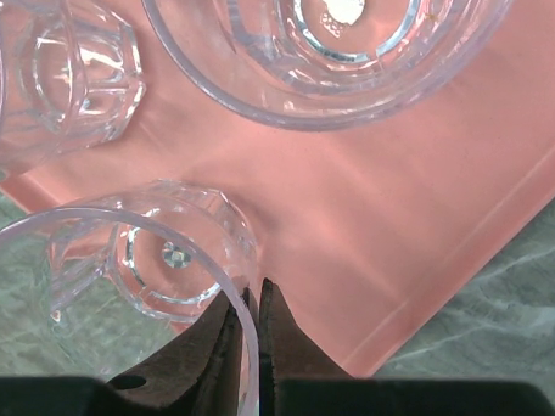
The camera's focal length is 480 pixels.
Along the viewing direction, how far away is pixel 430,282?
The camera is 19.7 cm from pixel 430,282.
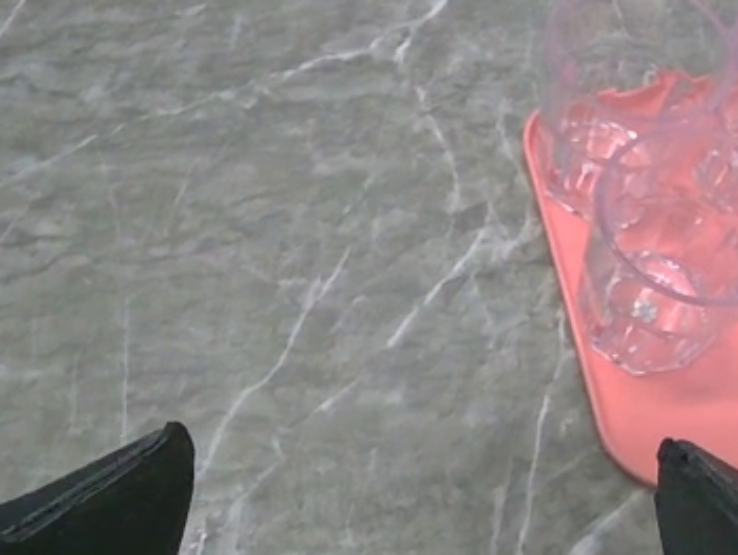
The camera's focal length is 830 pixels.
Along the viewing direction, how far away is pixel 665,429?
The camera is 36.5 cm from pixel 665,429.
